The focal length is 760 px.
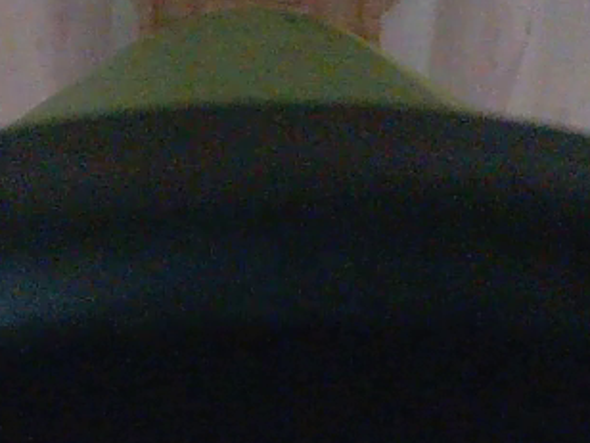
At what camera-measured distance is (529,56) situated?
0.26 m

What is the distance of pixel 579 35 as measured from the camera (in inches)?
10.29

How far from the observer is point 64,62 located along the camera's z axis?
0.26 m

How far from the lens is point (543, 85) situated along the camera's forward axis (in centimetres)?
26.8

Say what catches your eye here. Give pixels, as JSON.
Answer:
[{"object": "dark-lidded green cup", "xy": [225, 60]}]

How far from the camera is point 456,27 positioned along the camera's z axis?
0.26 metres
